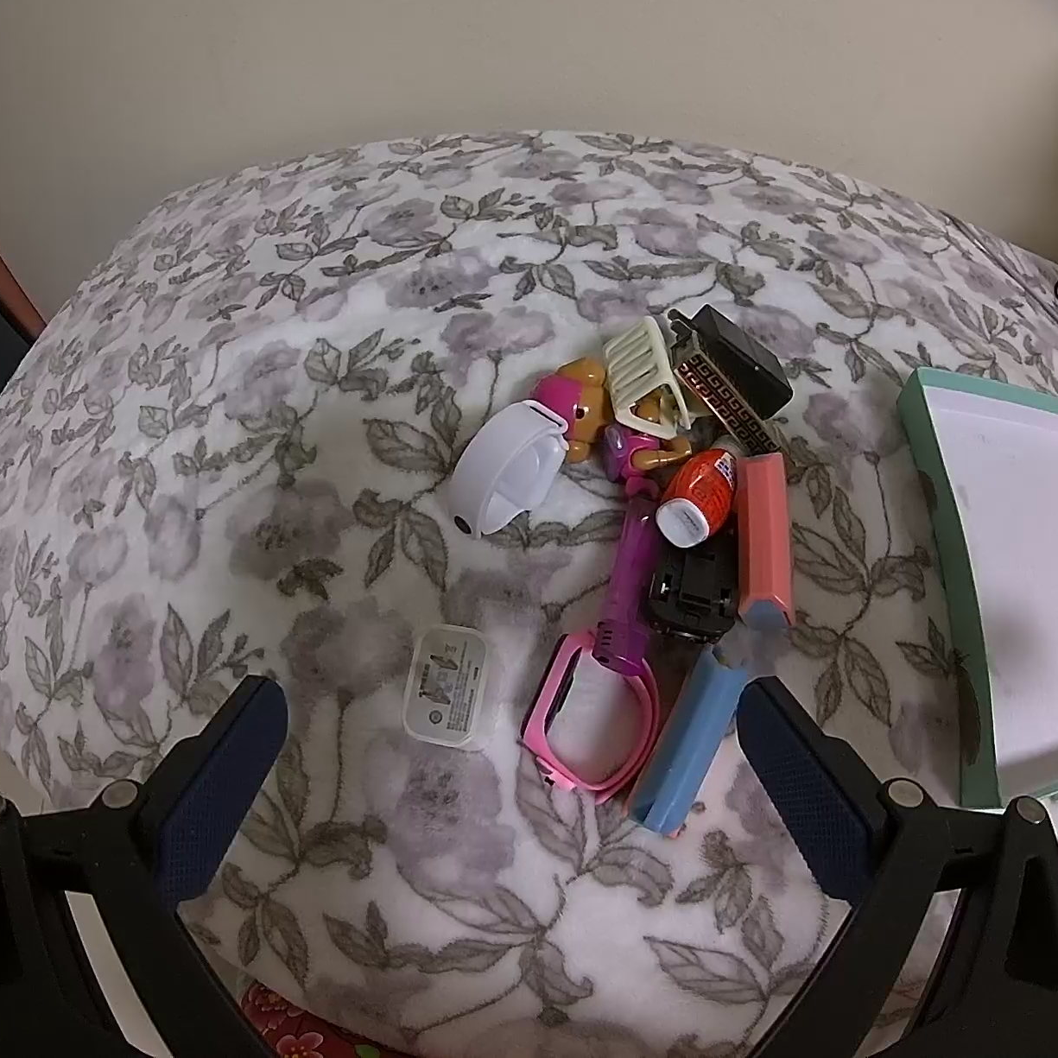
Operator: If each half of the frame held a separate inventory, which half's inventory, right or left, would be missing the blue box at (690, 734)?
Robot: left
Operator: If I push the coral box at (763, 535) from its right side, will it move away from the centre or toward the centre of the photo?
Robot: toward the centre
